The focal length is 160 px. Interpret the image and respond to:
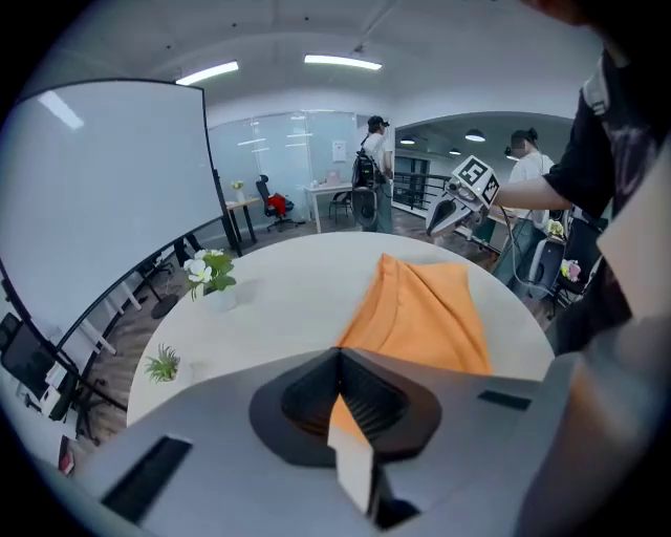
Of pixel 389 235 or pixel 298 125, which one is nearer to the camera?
pixel 389 235

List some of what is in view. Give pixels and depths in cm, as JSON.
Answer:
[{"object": "white-flowered plant", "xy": [211, 275], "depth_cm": 27.8}]

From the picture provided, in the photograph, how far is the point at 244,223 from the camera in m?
3.168

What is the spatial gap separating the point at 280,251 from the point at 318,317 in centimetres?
37.5

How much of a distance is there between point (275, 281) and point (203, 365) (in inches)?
10.75

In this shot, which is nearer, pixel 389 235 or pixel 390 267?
pixel 390 267

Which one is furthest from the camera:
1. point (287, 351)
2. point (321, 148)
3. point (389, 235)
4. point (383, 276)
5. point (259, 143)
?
point (321, 148)

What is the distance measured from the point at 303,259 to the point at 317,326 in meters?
0.280

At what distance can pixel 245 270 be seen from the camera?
1.642 ft

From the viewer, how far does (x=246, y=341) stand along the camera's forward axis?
275 mm

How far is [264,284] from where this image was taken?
0.424m

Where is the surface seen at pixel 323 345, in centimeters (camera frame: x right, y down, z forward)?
(-2.2, 13.4, 26.6)

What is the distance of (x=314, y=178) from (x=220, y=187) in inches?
111.02

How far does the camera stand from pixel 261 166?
2.762 m

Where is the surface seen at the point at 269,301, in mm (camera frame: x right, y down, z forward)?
(-162, 76, 368)

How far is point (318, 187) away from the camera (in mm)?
2586

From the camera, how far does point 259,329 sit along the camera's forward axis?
0.300 metres

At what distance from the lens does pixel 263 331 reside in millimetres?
295
